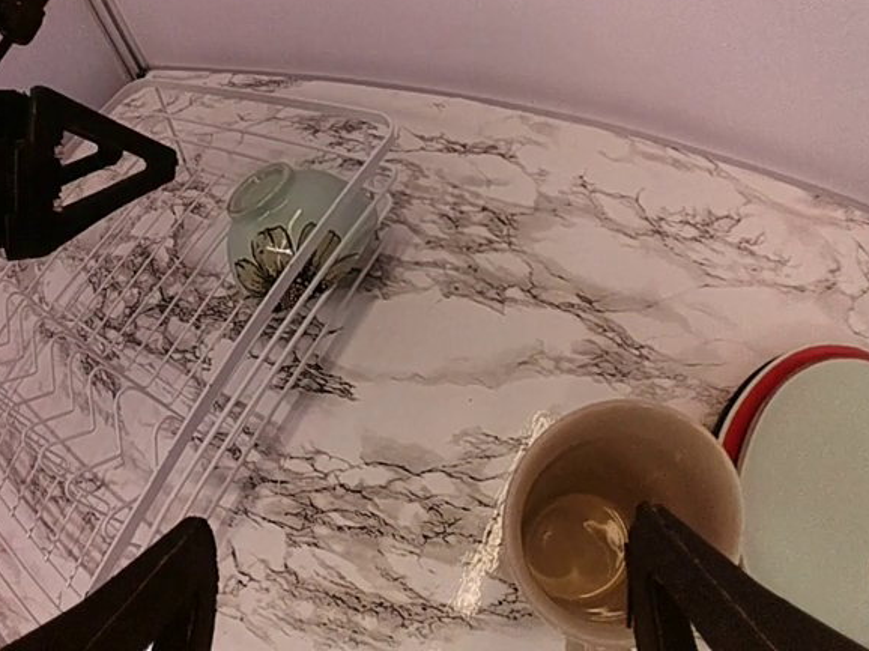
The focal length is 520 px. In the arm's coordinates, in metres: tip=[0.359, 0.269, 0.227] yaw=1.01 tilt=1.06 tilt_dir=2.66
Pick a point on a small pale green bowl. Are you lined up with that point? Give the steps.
Small pale green bowl: pixel (277, 206)
Where the gripper would land, going straight down: (466, 581)
Offset right in the image: about -0.103 m
Offset up in the image: about 0.216 m
Image right, in the arm's axes = (cos(yaw), sin(yaw)) = (cos(1.01), sin(1.01)) = (0.532, 0.847)
Image up, in the arm's axes = (-sin(yaw), cos(yaw)) = (-0.847, 0.532)
Move = offset right * image right + offset up * image up = -0.103 * (0.532, 0.847) + 0.216 * (-0.847, 0.532) = (-0.238, 0.028) m
Target = tip + move = (0.359, 0.269) + (-0.238, 0.028) = (0.121, 0.297) m
Length of the move = sqrt((-0.238)^2 + 0.028^2) = 0.240 m
Lined up (within 0.02 m)? 0.240 >= 0.02, so no
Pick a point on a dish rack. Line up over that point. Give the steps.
Dish rack: pixel (116, 379)
Where the gripper would land, going straight down: (466, 581)
Offset right in the image: about -0.282 m
Offset up in the image: about 0.145 m
Image right, in the arm's axes = (cos(yaw), sin(yaw)) = (cos(1.01), sin(1.01)) = (0.532, 0.847)
Image up, in the arm's axes = (-sin(yaw), cos(yaw)) = (-0.847, 0.532)
Move = offset right * image right + offset up * image up = -0.282 * (0.532, 0.847) + 0.145 * (-0.847, 0.532) = (-0.273, -0.162) m
Target = tip + move = (0.359, 0.269) + (-0.273, -0.162) = (0.086, 0.107) m
Length of the move = sqrt((-0.273)^2 + (-0.162)^2) = 0.317 m
Already lined up (within 0.02 m)? 0.317 >= 0.02, so no
